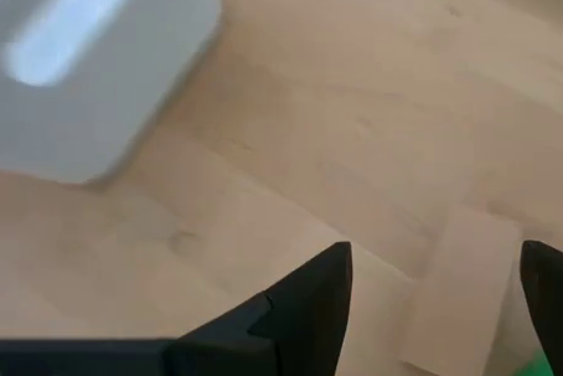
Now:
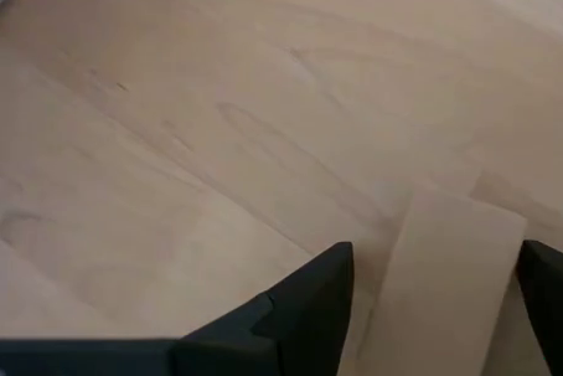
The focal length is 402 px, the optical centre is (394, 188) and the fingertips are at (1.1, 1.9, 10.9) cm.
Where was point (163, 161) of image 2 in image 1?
[277, 197]
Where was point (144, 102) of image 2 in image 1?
[263, 158]
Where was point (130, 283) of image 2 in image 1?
[255, 279]
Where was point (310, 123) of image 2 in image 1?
[377, 168]
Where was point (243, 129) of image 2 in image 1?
[331, 174]
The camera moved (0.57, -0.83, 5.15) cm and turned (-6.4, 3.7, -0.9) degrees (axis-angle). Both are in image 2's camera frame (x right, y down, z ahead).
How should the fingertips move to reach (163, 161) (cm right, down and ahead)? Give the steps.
In image 1: (277, 197)
Lens distortion: small
With the camera's turn undone = (277, 197) rotated by (6.4, -3.7, 0.9) degrees = (248, 150)
Parallax in x = 248 - 163 = 85 px
Pixels from centre = 248 - 394 = -146 px
Depth = (focal length * move right - pixels from centre * move ahead) / parallax = (402 * 0.57 - (-146) * 5.15) / 85 = (229.14 - (-751.9)) / 85 = 981.04 / 85 = 11.5 cm
Right of the camera = (x - centre x) * depth / focal length = (163 - 394) * 11.5 / 402 = -6.6 cm
Down from the camera = (y - centre y) * depth / focal length = (161 - 188) * 11.5 / 402 = -0.8 cm
Offset = (right, down, depth) - fingertips = (-6.6, -0.8, 11.5) - (1.1, 1.9, 10.9) = (-7.7, -2.7, 0.6) cm
Is that point where the fingertips would close? no
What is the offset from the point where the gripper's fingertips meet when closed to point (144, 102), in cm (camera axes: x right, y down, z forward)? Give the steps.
In image 1: (263, 158)
Lens distortion: small
With the camera's turn undone = (263, 158) rotated by (6.4, -3.7, 0.9) degrees = (232, 109)
Parallax in x = 232 - 144 = 88 px
Pixels from centre = 232 - 394 = -162 px
Depth = (focal length * move right - pixels from centre * move ahead) / parallax = (402 * 0.57 - (-162) * 5.15) / 88 = (229.14 - (-834.3)) / 88 = 1063.44 / 88 = 12.1 cm
Right of the camera = (x - centre x) * depth / focal length = (144 - 394) * 12.1 / 402 = -7.5 cm
Down from the camera = (y - centre y) * depth / focal length = (102 - 188) * 12.1 / 402 = -2.6 cm
Offset = (right, down, depth) - fingertips = (-7.5, -2.6, 12.1) - (1.1, 1.9, 10.9) = (-8.6, -4.5, 1.2) cm
Is that point where the fingertips would close? no
